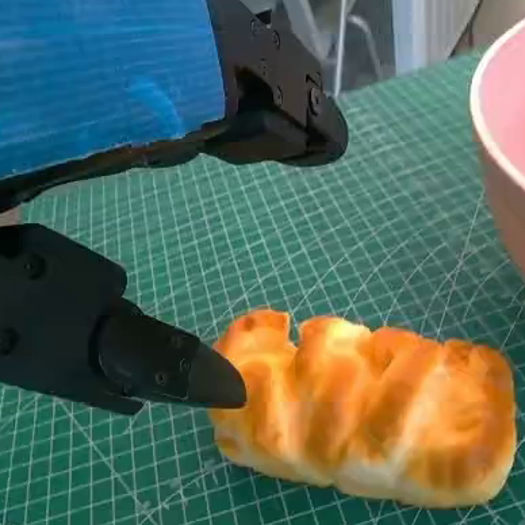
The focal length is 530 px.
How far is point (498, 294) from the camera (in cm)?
24.5
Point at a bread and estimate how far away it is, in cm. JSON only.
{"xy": [389, 413], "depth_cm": 17.7}
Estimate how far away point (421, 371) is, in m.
0.181
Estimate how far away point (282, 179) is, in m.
0.349
